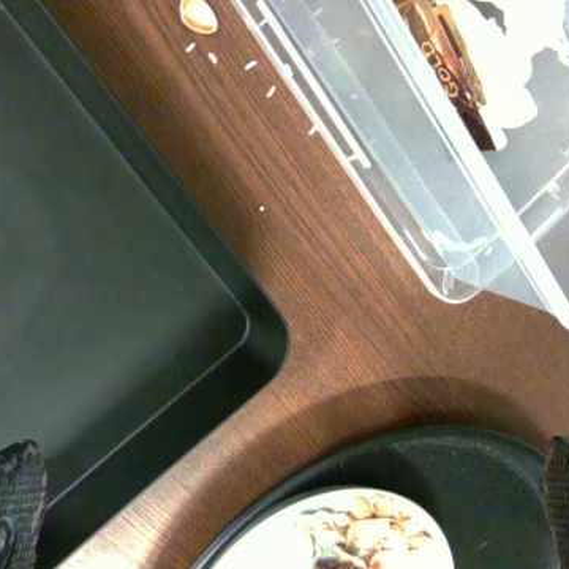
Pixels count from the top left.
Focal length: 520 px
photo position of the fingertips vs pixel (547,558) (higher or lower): higher
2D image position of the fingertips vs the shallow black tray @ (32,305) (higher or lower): lower
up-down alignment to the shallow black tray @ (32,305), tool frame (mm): down 46
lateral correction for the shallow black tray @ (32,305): left
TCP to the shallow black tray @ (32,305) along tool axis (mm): 148
